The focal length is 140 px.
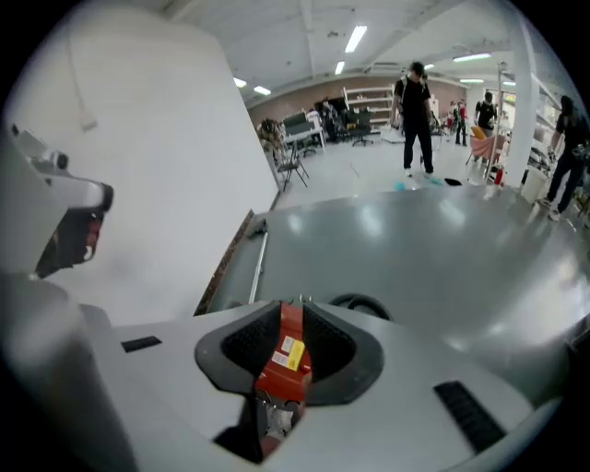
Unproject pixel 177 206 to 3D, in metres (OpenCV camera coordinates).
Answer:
(-0.789, -0.183, 0.749)

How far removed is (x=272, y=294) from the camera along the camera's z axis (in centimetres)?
81.9

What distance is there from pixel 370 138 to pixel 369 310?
19.438ft

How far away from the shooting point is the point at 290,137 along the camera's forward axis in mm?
3467

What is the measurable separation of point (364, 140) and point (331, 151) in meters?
1.225

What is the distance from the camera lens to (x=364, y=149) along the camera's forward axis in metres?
3.415

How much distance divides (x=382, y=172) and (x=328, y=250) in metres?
2.167

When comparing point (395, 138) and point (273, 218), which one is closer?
point (273, 218)

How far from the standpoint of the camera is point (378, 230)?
91.7 centimetres

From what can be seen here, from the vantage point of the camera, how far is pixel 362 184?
2.029 meters

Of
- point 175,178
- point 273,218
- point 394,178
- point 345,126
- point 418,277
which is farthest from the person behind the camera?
point 345,126

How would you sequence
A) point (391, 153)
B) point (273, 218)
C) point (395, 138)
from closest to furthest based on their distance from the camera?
point (273, 218) < point (391, 153) < point (395, 138)

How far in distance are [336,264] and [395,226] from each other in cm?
53.6

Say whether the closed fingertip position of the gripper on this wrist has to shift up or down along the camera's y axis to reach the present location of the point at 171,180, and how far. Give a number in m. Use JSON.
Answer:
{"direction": "up", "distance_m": 0.405}

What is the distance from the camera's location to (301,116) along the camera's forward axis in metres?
3.084

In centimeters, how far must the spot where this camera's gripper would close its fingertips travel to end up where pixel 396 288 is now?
78.1

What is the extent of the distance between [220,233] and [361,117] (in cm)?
521.9

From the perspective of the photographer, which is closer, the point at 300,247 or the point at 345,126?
the point at 300,247

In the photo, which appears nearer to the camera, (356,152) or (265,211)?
(265,211)

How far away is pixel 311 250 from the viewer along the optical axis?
38.91 inches

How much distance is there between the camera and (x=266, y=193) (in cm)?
204.2

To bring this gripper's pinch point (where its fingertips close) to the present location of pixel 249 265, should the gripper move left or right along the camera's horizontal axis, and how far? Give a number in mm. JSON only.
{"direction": "left", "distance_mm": 366}

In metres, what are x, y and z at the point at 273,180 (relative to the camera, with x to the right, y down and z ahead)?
(-0.403, -0.938, 2.330)

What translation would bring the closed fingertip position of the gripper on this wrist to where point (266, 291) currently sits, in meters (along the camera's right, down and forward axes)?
(-0.182, 0.321, 0.736)

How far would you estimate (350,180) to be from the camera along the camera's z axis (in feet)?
7.354

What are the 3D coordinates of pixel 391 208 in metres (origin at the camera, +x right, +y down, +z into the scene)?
(0.802, -0.209, 1.030)

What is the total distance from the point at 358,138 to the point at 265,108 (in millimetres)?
3797
